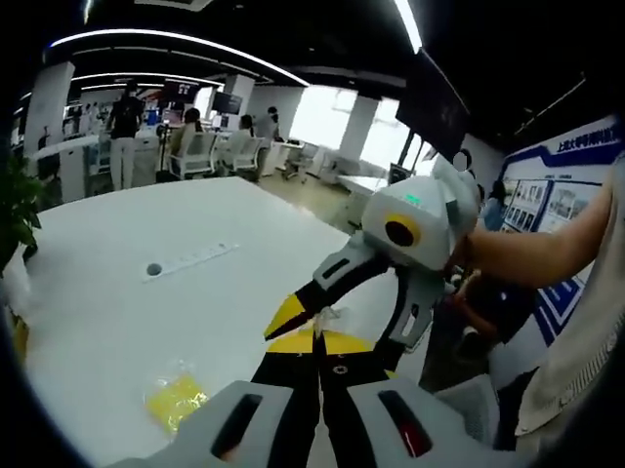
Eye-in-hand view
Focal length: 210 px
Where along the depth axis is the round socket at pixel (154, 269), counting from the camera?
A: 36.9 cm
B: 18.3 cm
A
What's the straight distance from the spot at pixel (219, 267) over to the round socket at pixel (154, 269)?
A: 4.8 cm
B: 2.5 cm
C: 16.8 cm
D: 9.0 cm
C
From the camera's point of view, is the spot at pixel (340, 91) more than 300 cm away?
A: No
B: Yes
B
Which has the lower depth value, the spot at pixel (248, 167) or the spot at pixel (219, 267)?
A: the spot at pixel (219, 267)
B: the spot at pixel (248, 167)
A
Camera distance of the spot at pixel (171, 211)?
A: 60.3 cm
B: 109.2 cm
A
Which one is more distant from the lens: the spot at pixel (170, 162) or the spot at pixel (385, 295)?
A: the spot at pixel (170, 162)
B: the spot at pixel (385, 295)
A
